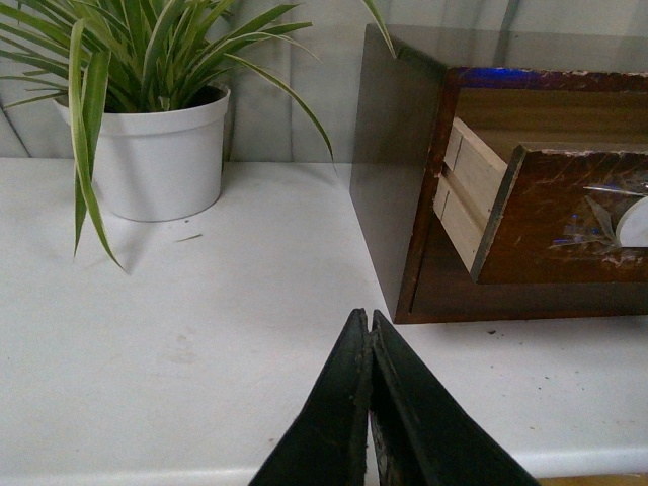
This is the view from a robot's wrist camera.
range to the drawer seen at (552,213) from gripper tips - 13.6 centimeters.
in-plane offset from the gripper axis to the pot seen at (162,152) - Left by 17.2 centimeters and down by 5.0 centimeters.
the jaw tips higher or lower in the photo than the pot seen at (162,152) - Lower.
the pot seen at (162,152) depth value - 40.8 centimeters.
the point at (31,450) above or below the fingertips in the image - Below.
